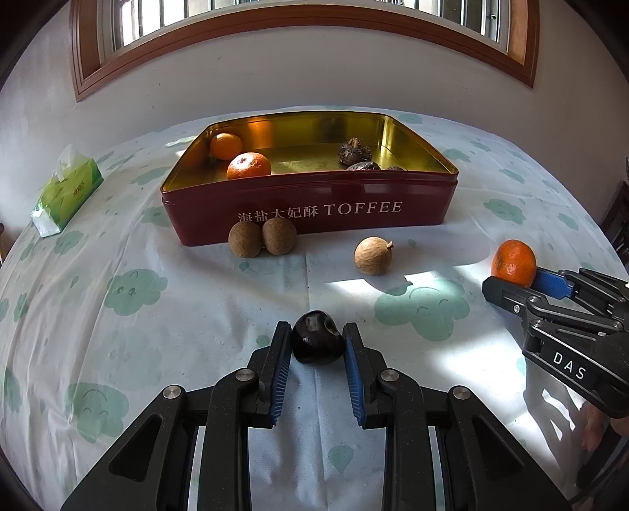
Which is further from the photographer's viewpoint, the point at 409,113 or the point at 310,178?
the point at 409,113

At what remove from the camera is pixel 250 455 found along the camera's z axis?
0.085m

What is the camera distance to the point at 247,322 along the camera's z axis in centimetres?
13.3

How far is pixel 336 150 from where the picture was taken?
285 millimetres

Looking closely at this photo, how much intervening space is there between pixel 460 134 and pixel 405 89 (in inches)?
9.09

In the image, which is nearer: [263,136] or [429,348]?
[429,348]

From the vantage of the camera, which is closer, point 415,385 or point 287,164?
point 415,385

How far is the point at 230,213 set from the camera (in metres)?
0.158

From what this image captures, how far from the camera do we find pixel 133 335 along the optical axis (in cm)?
12.3

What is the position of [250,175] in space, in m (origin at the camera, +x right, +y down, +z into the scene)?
(-0.057, -0.079, 0.195)

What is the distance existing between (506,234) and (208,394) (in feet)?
0.895

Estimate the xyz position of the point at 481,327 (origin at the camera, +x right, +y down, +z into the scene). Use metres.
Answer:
(0.109, 0.041, 0.129)

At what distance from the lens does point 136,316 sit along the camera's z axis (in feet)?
0.433

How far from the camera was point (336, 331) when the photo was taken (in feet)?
0.363

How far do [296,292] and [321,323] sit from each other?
0.042 metres

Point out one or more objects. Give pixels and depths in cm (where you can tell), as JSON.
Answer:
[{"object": "red TOFFEE tin", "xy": [310, 210], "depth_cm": 16.7}, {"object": "dark chestnut-like fruit", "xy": [316, 343], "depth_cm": 10.6}, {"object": "green tissue pack", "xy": [65, 193]}]

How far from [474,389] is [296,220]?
16.3 cm

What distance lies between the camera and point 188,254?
0.169 m
